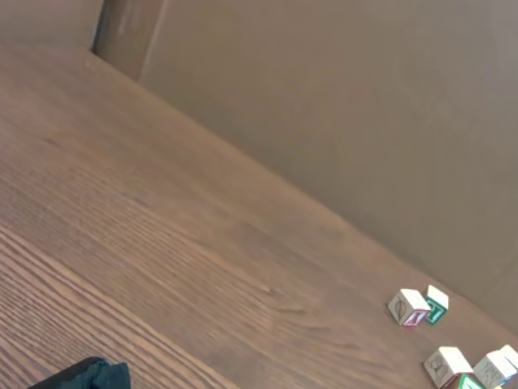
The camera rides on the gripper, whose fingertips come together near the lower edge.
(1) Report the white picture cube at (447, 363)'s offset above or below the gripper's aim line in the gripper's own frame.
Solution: The gripper should go 0.223 meters down.
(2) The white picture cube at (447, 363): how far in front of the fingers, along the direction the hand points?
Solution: 0.244 meters ahead.
